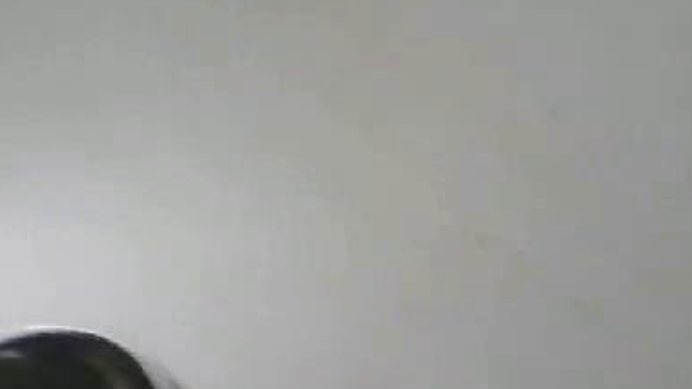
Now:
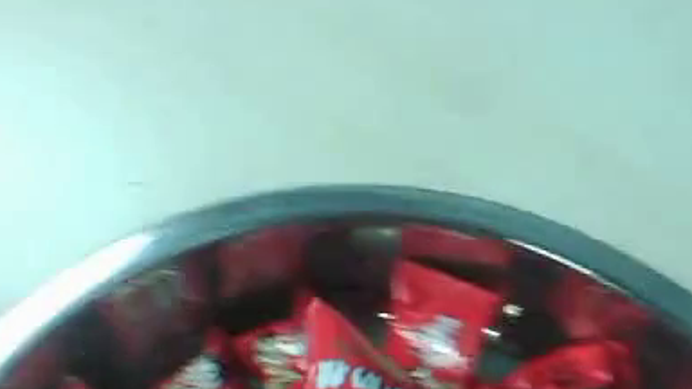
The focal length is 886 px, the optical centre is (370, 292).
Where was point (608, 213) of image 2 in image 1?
out of view
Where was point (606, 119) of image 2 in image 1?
out of view
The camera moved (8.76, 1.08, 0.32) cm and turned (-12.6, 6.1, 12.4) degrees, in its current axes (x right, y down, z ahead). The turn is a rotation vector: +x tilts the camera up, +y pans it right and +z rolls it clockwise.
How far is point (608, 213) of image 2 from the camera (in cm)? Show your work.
In image 1: out of view, so can't triangulate
Depth ≈ 24.1 cm
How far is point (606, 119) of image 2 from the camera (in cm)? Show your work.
In image 1: out of view, so can't triangulate
Depth ≈ 24.7 cm
